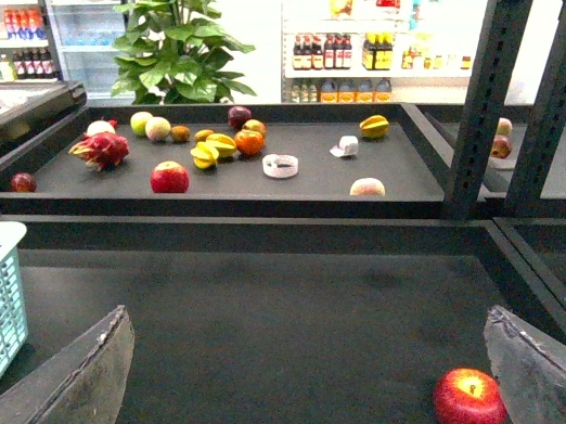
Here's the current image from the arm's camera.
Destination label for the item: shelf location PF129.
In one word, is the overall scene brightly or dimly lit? Brightly
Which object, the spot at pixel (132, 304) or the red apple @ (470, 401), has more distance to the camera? The spot at pixel (132, 304).
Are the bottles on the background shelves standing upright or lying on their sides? Standing upright
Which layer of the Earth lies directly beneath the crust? The mantle
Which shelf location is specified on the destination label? The specified shelf location is PF129.
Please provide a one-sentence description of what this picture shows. The picture shows dark, black-framed display surfaces with various fruits scattered on them, with a leafy green plant and shelves of bottled products in the background.
